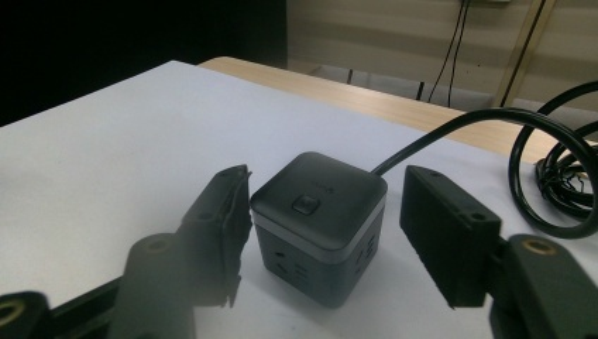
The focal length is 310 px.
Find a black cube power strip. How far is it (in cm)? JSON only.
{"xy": [320, 223], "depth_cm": 14.9}
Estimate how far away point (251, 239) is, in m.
0.215
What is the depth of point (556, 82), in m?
1.077
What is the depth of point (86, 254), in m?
0.214
